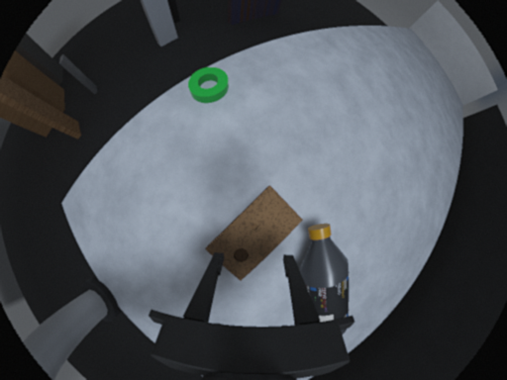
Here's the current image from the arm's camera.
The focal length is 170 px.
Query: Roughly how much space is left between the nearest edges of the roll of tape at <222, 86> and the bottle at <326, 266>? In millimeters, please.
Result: 229 millimeters
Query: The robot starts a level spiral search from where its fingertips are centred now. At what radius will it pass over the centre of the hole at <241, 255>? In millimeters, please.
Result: 25 millimeters
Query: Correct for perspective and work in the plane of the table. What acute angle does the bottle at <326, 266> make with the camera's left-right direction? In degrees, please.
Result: 78°
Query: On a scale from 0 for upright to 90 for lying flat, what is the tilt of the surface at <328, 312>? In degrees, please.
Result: 66°
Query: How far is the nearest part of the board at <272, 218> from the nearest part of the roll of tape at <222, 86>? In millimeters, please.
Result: 155 millimeters
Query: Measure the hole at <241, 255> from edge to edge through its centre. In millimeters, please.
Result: 19 millimeters
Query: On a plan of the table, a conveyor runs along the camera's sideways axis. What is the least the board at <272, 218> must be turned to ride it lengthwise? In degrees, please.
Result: 45°
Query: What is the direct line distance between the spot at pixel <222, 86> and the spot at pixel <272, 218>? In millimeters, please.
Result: 206 millimeters
